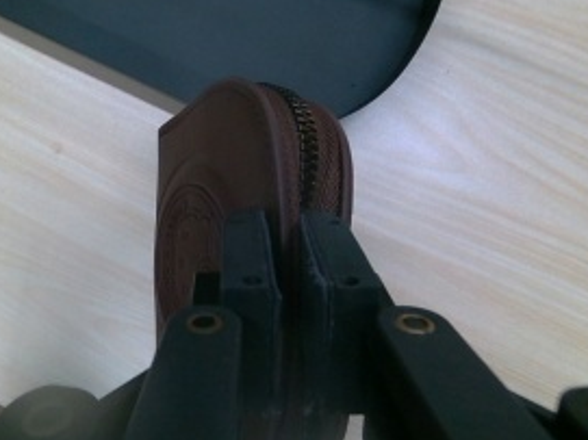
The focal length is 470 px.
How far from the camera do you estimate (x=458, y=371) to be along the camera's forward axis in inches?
2.50

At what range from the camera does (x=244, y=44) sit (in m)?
0.25

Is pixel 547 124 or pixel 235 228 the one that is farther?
pixel 547 124

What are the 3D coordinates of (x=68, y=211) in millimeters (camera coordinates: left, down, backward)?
(126, -5, -250)

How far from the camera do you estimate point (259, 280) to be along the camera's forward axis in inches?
3.17

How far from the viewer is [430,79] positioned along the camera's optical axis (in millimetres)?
257

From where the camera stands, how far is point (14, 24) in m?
0.24

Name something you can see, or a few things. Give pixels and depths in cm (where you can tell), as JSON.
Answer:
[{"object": "black tray", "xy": [213, 14], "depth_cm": 24.4}, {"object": "brown zippered pouch", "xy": [246, 163]}]

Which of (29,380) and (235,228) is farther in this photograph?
(29,380)

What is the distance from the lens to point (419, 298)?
0.27m

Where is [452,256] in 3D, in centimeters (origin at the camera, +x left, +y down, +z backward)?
(-8.5, 2.0, -26.8)

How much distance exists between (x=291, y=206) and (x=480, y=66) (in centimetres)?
18.9

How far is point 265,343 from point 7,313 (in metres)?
0.24

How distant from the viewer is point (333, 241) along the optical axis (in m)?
0.10

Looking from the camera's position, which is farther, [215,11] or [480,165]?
[480,165]

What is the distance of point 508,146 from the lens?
264 mm

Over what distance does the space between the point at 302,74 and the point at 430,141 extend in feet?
0.25

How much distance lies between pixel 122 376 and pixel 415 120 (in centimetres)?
21.6
